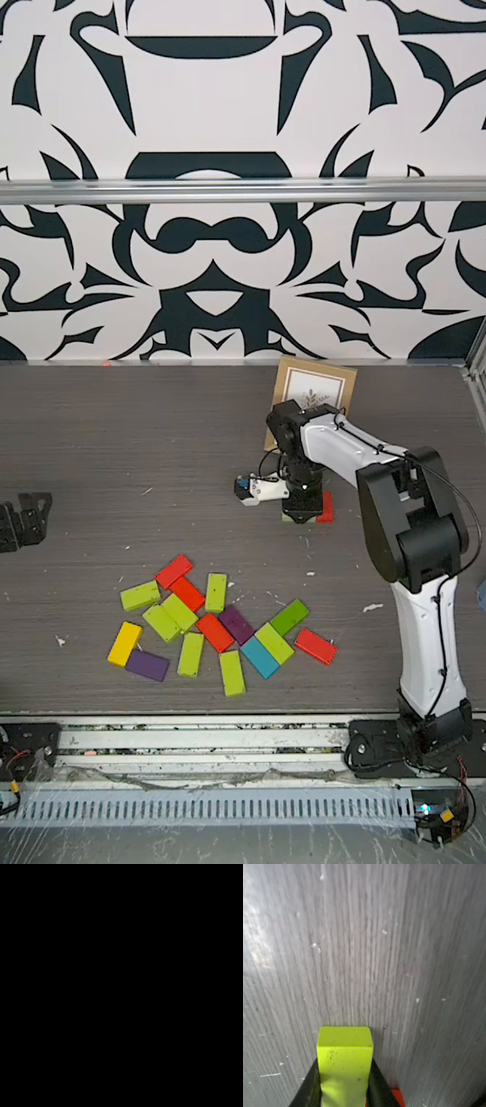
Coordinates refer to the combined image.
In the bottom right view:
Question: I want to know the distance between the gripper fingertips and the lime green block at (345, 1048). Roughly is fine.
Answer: 0.03 meters

